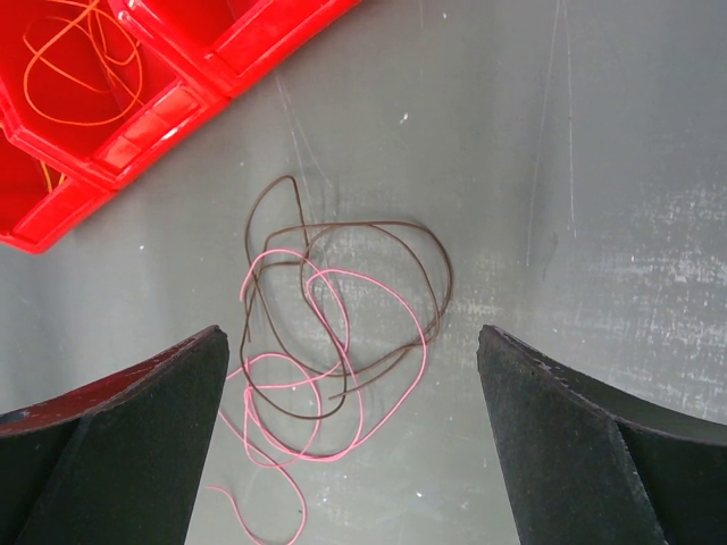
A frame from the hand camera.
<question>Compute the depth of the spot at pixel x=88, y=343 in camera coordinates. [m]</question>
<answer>0.412m</answer>
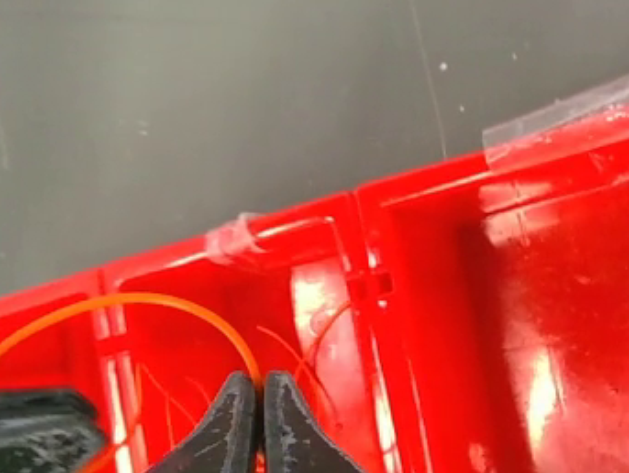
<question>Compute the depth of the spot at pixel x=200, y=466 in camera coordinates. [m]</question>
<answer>0.091m</answer>
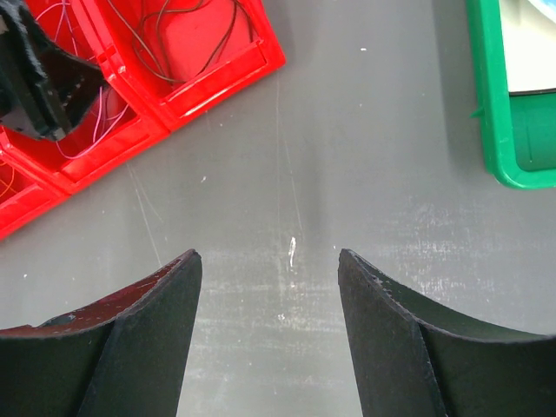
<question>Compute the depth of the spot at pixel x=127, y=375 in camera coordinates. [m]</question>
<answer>0.073m</answer>
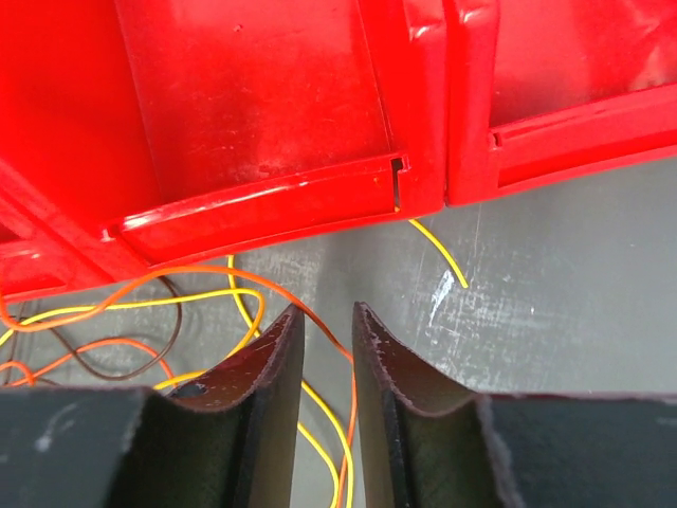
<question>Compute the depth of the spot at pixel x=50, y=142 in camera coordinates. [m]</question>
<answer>0.117m</answer>
